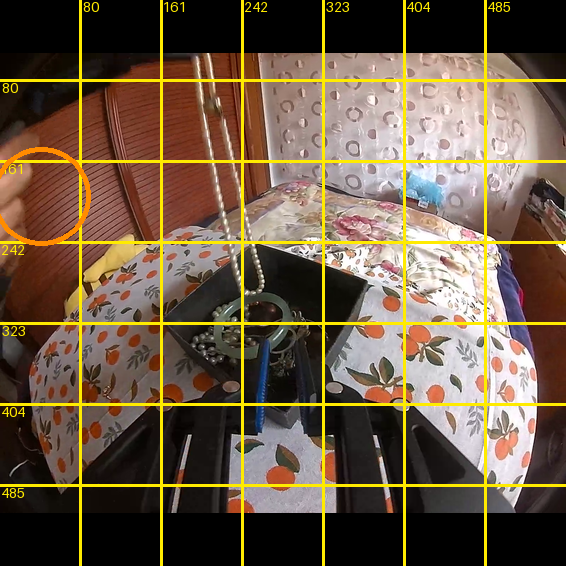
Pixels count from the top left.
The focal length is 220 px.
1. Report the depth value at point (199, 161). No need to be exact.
Depth: 855mm.
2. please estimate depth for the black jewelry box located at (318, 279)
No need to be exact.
The camera is 198mm from the black jewelry box located at (318, 279).
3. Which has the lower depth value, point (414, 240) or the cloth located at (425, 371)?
The nearer one is the cloth located at (425, 371).
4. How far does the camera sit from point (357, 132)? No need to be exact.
Point (357, 132) sits about 1373mm away.
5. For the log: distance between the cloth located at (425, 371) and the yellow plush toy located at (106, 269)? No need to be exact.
I get 749mm.
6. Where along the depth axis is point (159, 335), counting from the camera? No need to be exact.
Looks like 220mm.
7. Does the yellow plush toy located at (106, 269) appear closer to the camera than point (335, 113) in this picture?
yes
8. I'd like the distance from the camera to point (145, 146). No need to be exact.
Roughly 594mm.
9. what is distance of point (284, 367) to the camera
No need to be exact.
I'd estimate 156mm.
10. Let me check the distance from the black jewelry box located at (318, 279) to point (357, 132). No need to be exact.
Straight line: 1864mm.
